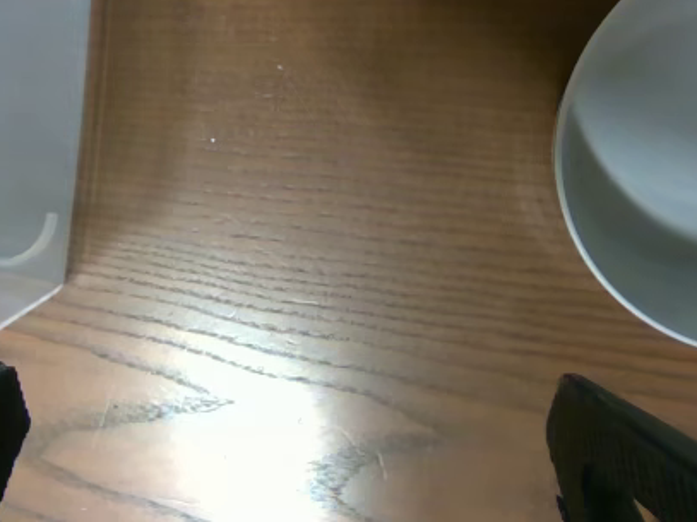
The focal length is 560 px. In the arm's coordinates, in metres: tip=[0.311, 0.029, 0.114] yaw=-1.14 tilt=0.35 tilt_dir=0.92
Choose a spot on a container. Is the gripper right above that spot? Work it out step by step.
Container: pixel (696, 122)
Going straight down, the gripper lands at: (333, 263)
Gap right in the image ~ 0.122 m
Gap up in the image ~ 0.055 m
Image right, in the arm's axes = (cos(yaw), sin(yaw)) = (cos(-1.14), sin(-1.14)) = (0.418, -0.909)
Image up, in the arm's axes = (-sin(yaw), cos(yaw)) = (0.909, 0.418)
Move = gap right * image right + gap up * image up = 0.122 * (0.418, -0.909) + 0.055 * (0.909, 0.418) = (0.101, -0.088) m
Target = tip + move = (0.311, 0.029) + (0.101, -0.088) = (0.412, -0.059) m
Distance to move = sqrt(0.101**2 + (-0.088)**2) = 0.134 m
Lined up (within 0.02 m)? 0.134 >= 0.02, so no
